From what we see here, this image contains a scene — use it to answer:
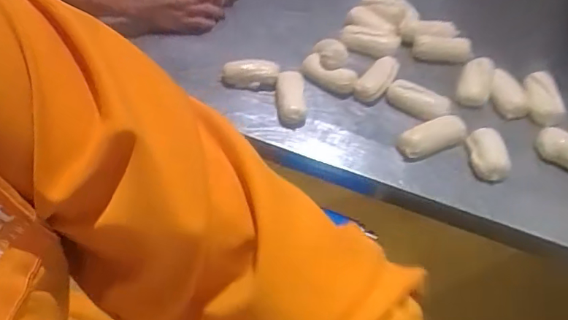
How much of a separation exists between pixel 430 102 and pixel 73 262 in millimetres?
610

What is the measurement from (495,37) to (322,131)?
1.890ft

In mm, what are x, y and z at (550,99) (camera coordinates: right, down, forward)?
(369, -83, 718)

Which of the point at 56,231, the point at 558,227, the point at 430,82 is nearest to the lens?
the point at 56,231

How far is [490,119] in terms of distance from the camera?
744 mm

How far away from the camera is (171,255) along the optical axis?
21.9 centimetres

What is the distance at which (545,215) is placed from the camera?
2.144 ft

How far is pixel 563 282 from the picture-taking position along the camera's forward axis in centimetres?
66.2

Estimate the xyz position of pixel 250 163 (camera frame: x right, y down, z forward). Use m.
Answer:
(-0.020, 0.002, 0.259)

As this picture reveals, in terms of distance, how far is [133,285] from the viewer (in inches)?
9.48

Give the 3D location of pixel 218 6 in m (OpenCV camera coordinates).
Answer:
(-0.125, -0.285, 0.860)

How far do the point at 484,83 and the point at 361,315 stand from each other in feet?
1.97

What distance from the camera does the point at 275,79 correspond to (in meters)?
0.73

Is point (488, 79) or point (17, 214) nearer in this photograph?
point (17, 214)

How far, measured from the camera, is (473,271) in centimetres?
69.7

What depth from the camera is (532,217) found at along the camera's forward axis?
2.139 feet

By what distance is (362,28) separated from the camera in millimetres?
789

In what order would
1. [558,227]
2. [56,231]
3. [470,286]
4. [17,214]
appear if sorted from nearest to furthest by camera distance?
1. [17,214]
2. [56,231]
3. [558,227]
4. [470,286]

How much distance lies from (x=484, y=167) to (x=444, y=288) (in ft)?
0.65

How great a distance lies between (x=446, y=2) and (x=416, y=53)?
0.37 metres

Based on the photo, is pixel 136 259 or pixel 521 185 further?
pixel 521 185

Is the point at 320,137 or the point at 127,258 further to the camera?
the point at 320,137

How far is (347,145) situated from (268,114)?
0.13m
